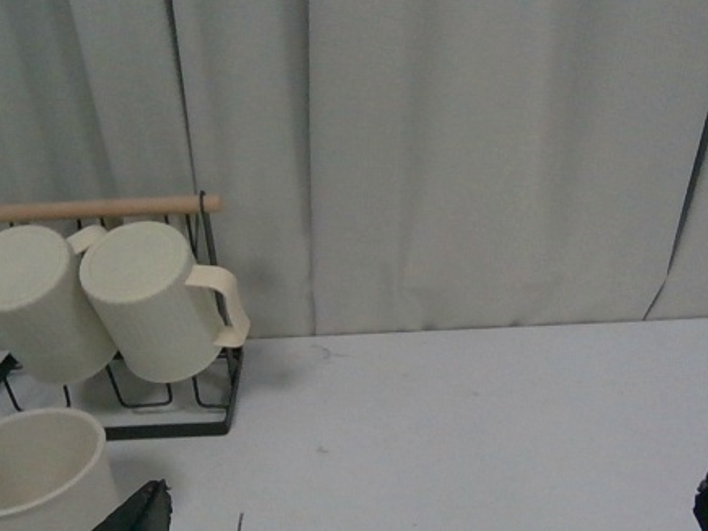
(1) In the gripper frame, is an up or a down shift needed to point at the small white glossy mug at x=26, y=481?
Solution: Down
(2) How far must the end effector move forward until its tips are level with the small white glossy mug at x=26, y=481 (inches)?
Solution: Approx. 9.5 in
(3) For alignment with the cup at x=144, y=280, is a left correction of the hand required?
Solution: Yes
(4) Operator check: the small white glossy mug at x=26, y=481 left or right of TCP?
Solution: Left
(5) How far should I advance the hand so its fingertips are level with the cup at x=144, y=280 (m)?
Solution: Approx. 0.311 m
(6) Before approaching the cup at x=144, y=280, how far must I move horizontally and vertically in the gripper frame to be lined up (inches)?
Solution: 5.8 in to the left / 4.4 in down
